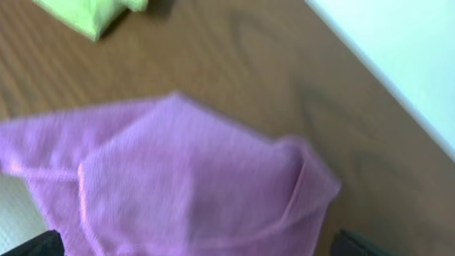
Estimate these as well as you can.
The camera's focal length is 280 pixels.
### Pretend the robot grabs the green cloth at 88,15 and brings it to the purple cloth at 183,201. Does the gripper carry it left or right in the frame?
right

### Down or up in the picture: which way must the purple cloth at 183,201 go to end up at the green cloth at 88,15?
up

